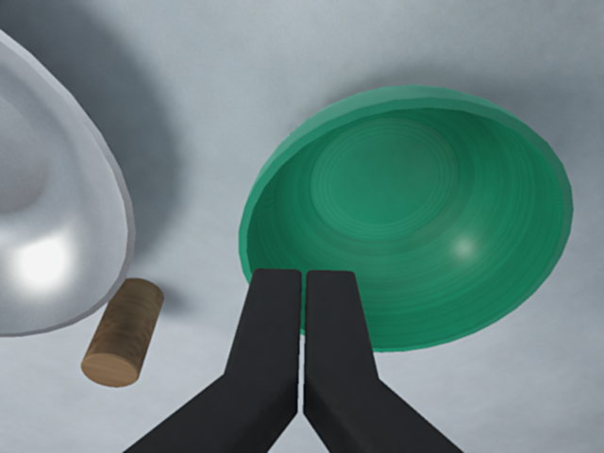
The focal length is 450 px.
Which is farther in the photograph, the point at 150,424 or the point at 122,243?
the point at 150,424

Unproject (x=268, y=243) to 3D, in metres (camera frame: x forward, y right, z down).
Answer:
(0.189, -0.014, 0.007)

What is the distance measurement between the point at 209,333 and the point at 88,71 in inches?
6.29

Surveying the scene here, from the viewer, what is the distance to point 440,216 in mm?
210

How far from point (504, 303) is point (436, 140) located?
0.237ft

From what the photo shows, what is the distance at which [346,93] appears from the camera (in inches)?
7.08

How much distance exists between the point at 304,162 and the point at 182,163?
5.5 centimetres

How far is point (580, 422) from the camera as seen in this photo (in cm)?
33.4

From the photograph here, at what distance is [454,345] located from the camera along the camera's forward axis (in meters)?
0.28

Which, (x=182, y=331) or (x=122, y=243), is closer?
(x=122, y=243)

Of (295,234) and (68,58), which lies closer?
(68,58)

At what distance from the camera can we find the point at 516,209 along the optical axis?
0.18 meters

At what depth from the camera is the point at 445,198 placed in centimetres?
20.5

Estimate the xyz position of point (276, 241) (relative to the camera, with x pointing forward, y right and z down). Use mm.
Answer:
(194, -11, 6)

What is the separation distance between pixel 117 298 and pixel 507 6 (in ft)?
0.70

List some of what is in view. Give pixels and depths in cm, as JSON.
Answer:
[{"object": "bowl", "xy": [413, 210], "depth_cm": 21.0}, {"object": "cylinder", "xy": [124, 334], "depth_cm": 21.4}]

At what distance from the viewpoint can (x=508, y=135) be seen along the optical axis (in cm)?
15.8

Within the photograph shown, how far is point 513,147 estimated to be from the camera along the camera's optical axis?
16.3cm
